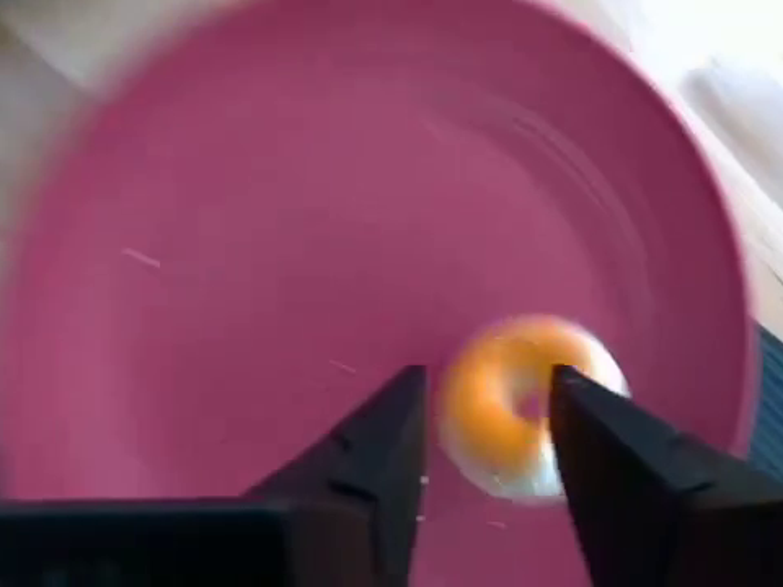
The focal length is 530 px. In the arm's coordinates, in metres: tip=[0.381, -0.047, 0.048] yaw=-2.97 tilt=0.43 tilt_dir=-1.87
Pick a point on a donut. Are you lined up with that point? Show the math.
Donut: at (496, 442)
Where the gripper would land: (467, 372)
Error right in the picture ≈ 0.005 m
Error up in the picture ≈ -0.016 m
Picture right, in the arm's axes = (cos(yaw), sin(yaw)) = (cos(-2.97), sin(-2.97)) = (-0.985, -0.171)
Picture up, in the arm's axes = (-sin(yaw), cos(yaw)) = (0.171, -0.985)
Move = error right · picture right + error up · picture up = 0.005 · (-0.985, -0.171) + (-0.016) · (0.171, -0.985) = (-0.008, 0.015) m
Goal = tip + move = (0.381, -0.047) + (-0.008, 0.015) = (0.373, -0.032) m
Length of the move = √((-0.008)² + 0.015²) = 0.017 m
Lined up (within 0.02 m)? 0.017 < 0.02, so yes
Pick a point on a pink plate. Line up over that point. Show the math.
Pink plate: at (377, 173)
Where the gripper would land: (467, 372)
Error right in the picture ≈ -0.020 m
Error up in the picture ≈ 0.055 m
Picture right, in the arm's axes = (cos(yaw), sin(yaw)) = (cos(-2.97), sin(-2.97)) = (-0.985, -0.171)
Picture up, in the arm's axes = (-sin(yaw), cos(yaw)) = (0.171, -0.985)
Move = error right · picture right + error up · picture up = -0.020 · (-0.985, -0.171) + 0.055 · (0.171, -0.985) = (0.029, -0.051) m
Goal = tip + move = (0.381, -0.047) + (0.029, -0.051) = (0.410, -0.098) m
Length of the move = √(0.029² + (-0.051)²) = 0.059 m
Lined up already (within 0.02 m)? 0.059 ≥ 0.02, so no
